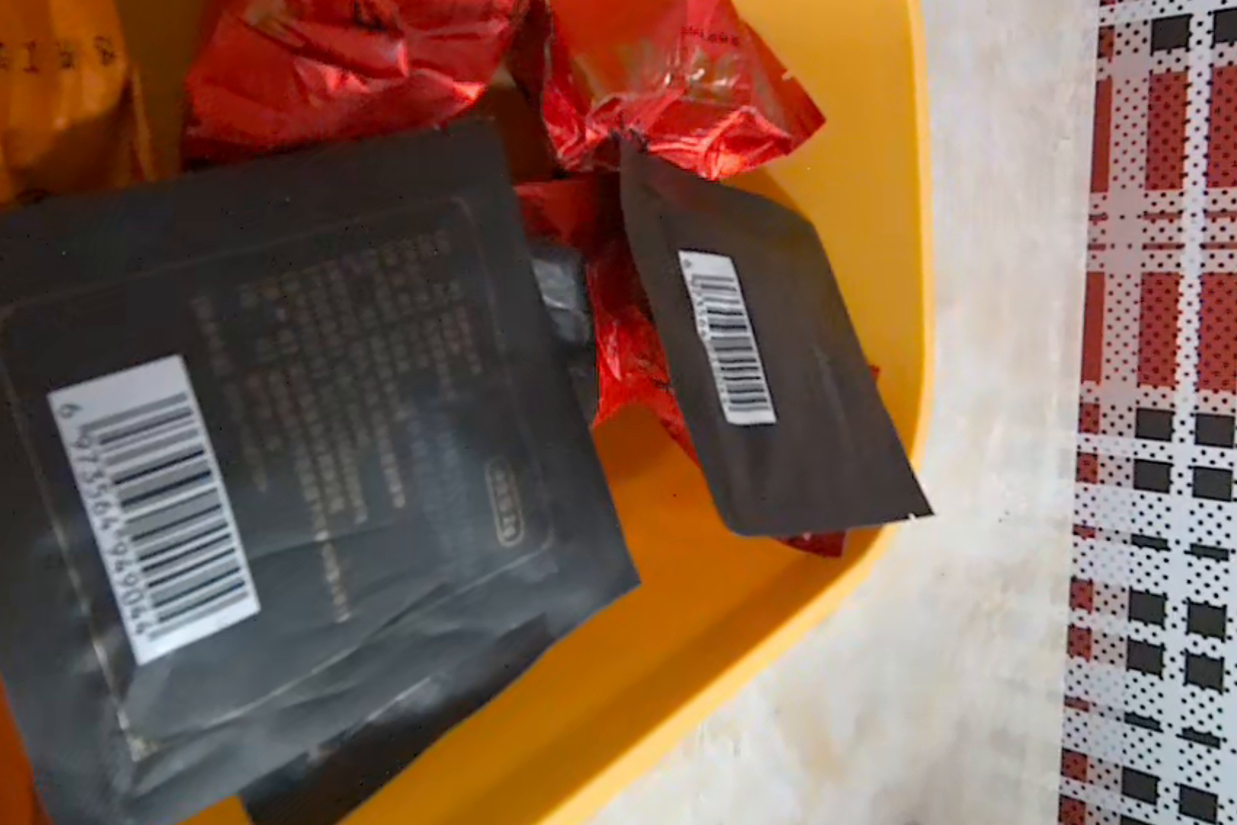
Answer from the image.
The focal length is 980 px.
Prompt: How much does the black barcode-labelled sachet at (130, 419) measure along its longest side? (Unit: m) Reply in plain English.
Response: The maximum extent of the black barcode-labelled sachet at (130, 419) is roughly 0.036 m.

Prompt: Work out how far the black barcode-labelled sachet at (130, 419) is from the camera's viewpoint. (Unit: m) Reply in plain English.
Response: From the viewpoint of this photo, the black barcode-labelled sachet at (130, 419) is 0.130 m away.

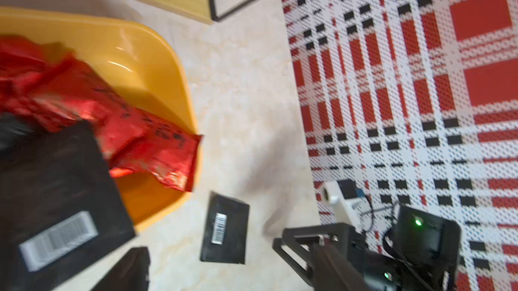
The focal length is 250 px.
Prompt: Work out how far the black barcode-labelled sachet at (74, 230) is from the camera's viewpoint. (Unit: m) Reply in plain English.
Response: From the viewpoint of this photo, the black barcode-labelled sachet at (74, 230) is 0.174 m away.

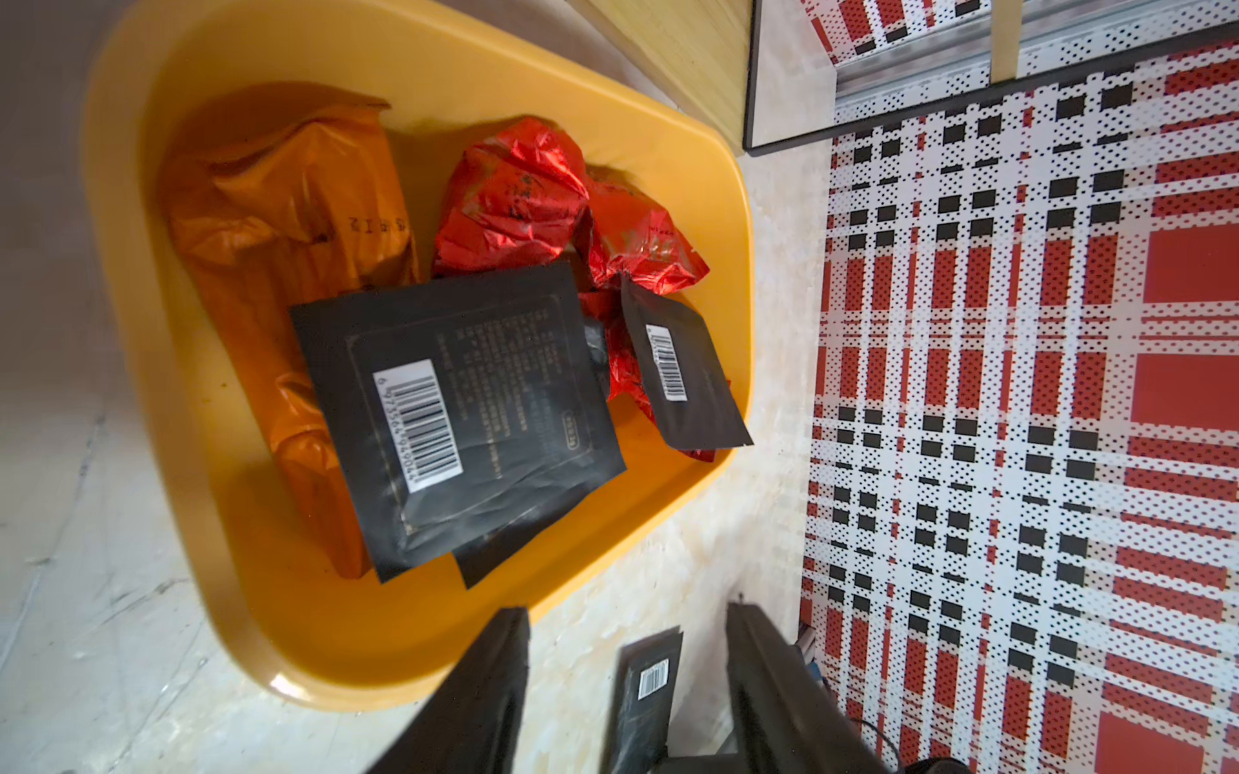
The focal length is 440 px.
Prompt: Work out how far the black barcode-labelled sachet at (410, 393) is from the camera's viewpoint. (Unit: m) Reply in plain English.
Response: From the viewpoint of this photo, the black barcode-labelled sachet at (410, 393) is 0.132 m away.

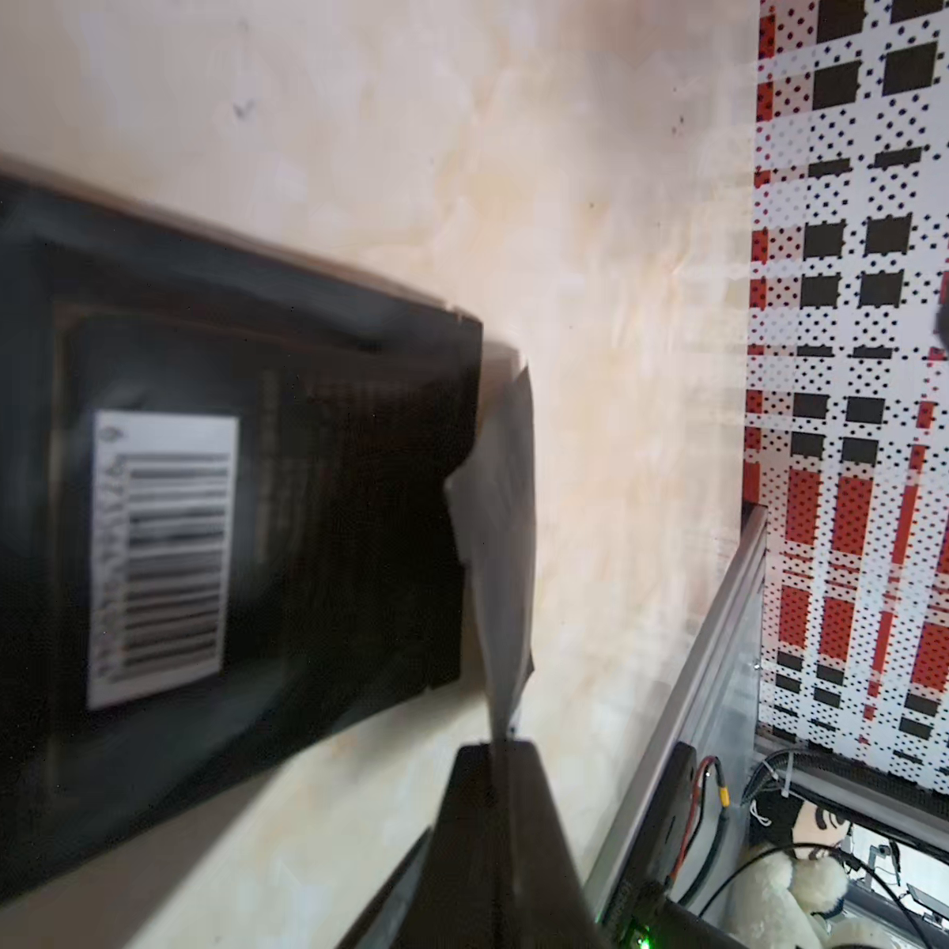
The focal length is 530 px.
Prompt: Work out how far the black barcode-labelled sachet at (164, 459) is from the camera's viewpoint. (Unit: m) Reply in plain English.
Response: From the viewpoint of this photo, the black barcode-labelled sachet at (164, 459) is 0.069 m away.

